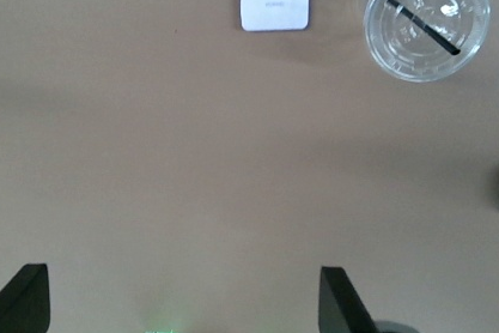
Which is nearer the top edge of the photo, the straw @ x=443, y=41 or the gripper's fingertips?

The straw @ x=443, y=41 is closer to the top edge than the gripper's fingertips.

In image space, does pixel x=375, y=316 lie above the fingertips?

No.

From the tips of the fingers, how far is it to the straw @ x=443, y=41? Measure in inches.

11.0 in away.

